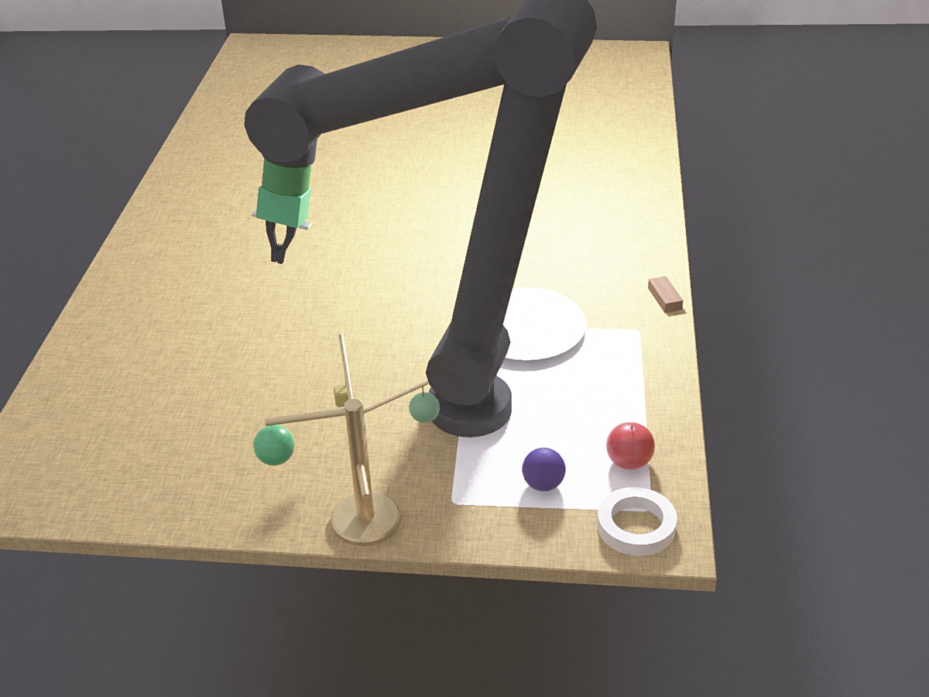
Q1. Does the ball at <423, 407> fall at a range of less than 0.9 m from the camera?
A. No
B. Yes
A1. A.

Q2. How much is the distance from the ball at <423, 407> to the block at <665, 294>?
A. 0.7 m
B. 1.0 m
A2. A.

Q3. Can you tell how far the block at <665, 294> is from the camera?
A. 2.2 m
B. 1.1 m
C. 3.1 m
D. 1.5 m
A3. A.

Q4. Estimate the true distance between the point at <392, 393> and the point at <922, 273>.
A. 1.0 m
B. 2.3 m
C. 3.5 m
D. 1.5 m
A4. B.

Q5. What distance is there between the point at <515, 358> and the point at <501, 53>?
A. 0.7 m
B. 0.4 m
A5. A.

Q6. What's the depth to the point at <625, 20>?
A. 3.1 m
B. 1.4 m
A6. A.

Q7. What's the range from the camera to the point at <922, 273>?
A. 7.4 m
B. 1.8 m
C. 3.7 m
A7. C.

